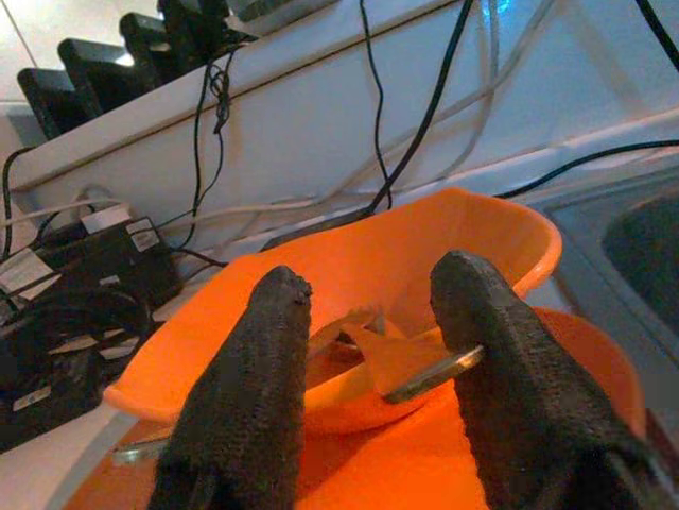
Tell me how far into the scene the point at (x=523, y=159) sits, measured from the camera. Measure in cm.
Approx. 44.2 cm
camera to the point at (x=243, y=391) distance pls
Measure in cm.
Approx. 6.3 cm
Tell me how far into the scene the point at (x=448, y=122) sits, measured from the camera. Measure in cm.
Approx. 45.0 cm
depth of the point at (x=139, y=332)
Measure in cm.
Approx. 40.8 cm
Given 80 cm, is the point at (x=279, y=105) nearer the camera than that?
Yes
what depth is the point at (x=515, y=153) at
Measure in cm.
Approx. 44.8 cm
